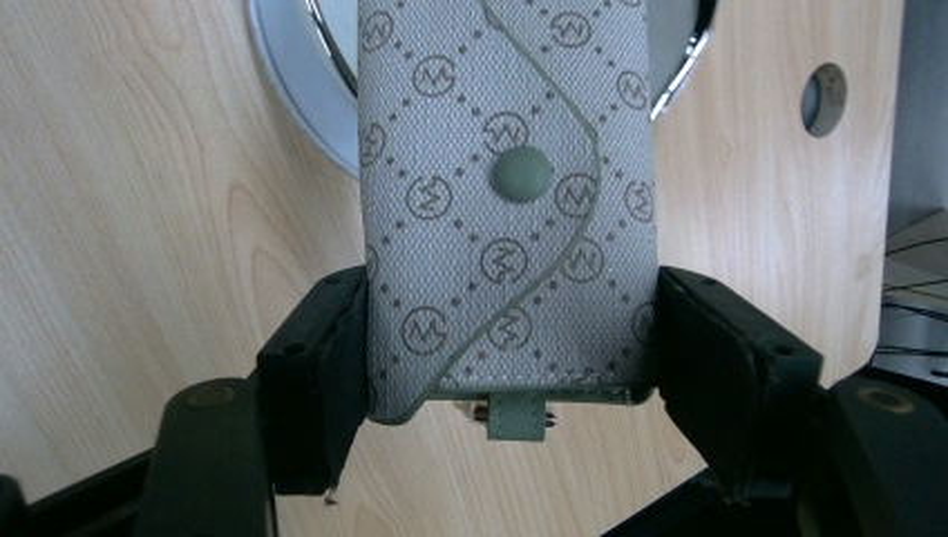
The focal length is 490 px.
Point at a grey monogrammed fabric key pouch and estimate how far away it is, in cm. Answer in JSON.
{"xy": [510, 191], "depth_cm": 8.0}
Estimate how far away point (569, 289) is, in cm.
8.2
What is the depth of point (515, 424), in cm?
8.6
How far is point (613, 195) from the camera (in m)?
0.083
